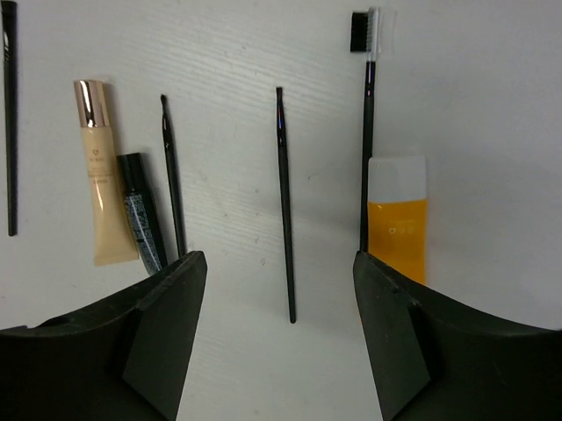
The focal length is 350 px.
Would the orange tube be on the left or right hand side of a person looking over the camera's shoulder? right
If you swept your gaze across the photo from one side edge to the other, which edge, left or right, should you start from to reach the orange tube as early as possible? right
